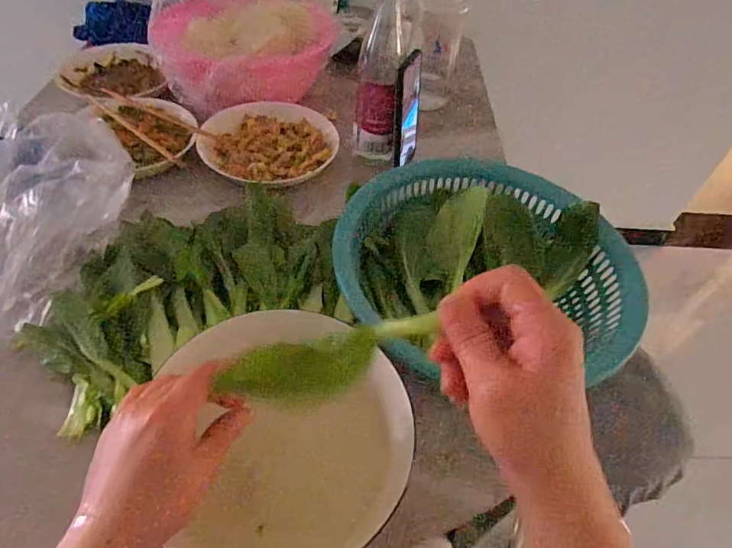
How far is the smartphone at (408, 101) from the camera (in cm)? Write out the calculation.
Edges: (410, 53), (403, 165)
Actual size parallel to the image plane ~ 15.5 cm
Apparent size = sqrt((410 - 403)**2 + (165 - 53)**2) = 112 px
Focal length ~ 470 px
Distance from the camera = focal length * actual size / apparent size = 470 * 15.5 / 112 = 65.0 cm
